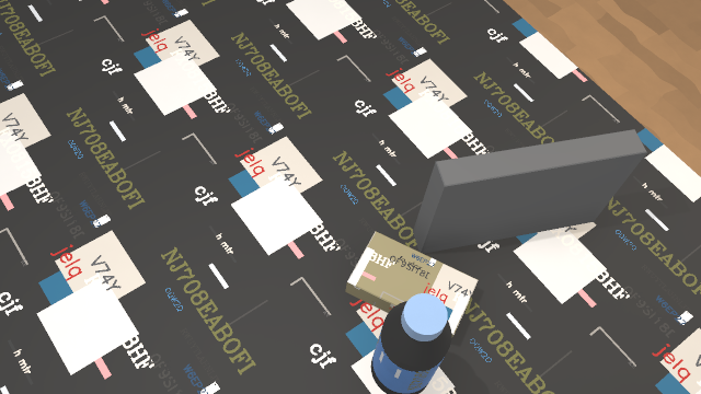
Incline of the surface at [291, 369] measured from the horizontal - 0 deg
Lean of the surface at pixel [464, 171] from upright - 90 deg
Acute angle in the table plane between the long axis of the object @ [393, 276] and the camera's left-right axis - 27 deg
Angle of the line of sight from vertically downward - 31 deg
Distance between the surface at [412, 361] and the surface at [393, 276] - 11cm
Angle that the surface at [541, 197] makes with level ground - 90 deg
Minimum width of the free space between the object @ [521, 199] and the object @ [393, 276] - 1cm
